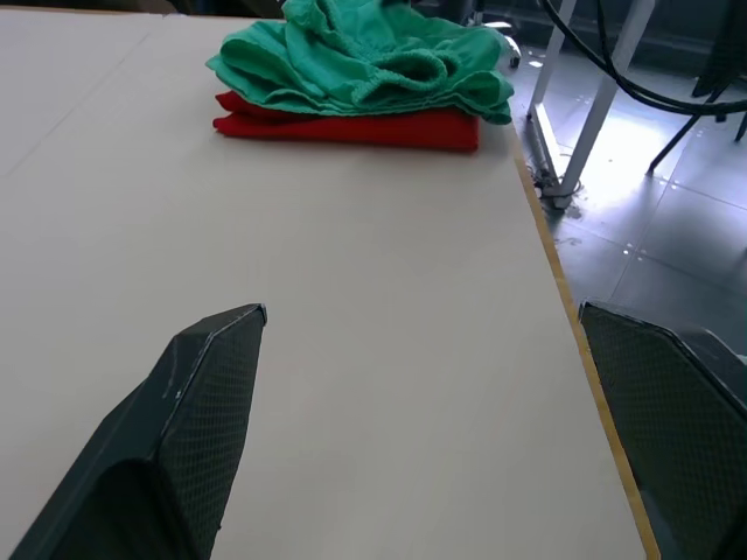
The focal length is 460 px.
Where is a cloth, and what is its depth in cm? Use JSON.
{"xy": [343, 57], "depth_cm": 35.5}
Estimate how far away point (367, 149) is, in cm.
34.9
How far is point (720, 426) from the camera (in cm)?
6.1
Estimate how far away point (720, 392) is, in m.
0.062
